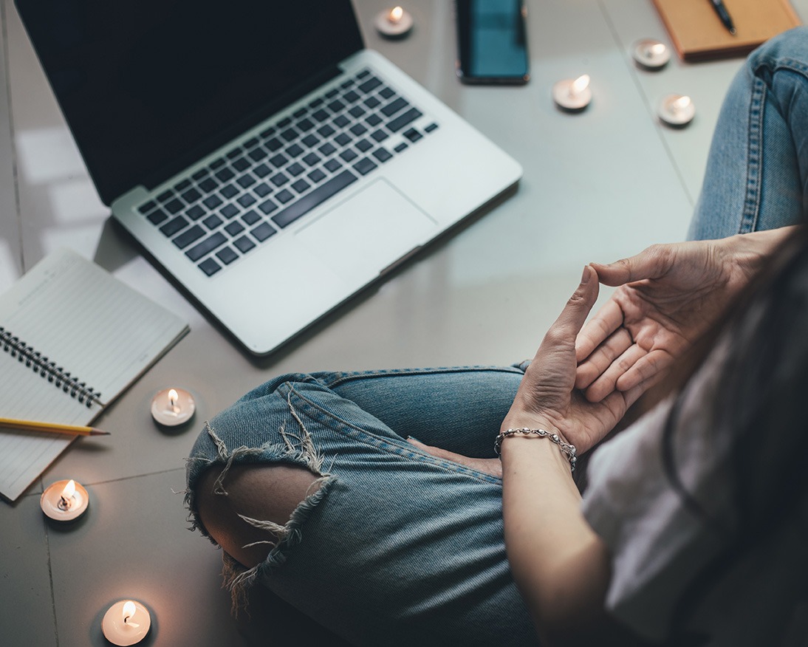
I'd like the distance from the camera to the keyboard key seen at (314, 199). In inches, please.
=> I'd estimate 43.9 inches.
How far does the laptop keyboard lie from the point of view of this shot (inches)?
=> Close to 44.4 inches.
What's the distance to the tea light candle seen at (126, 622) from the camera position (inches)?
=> 37.4 inches or so.
